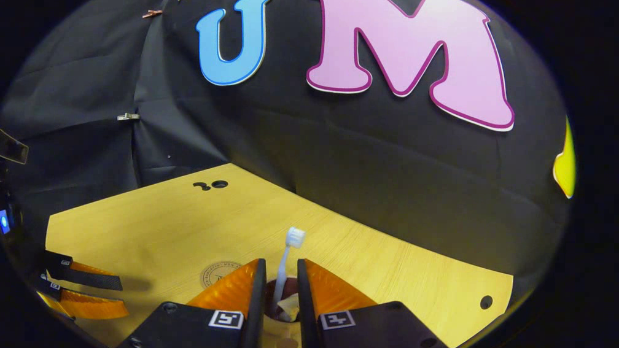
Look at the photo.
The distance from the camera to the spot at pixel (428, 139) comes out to 0.261 meters.
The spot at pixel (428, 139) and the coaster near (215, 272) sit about 0.417 meters from each other.
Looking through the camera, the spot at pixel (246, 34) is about 0.330 meters away.
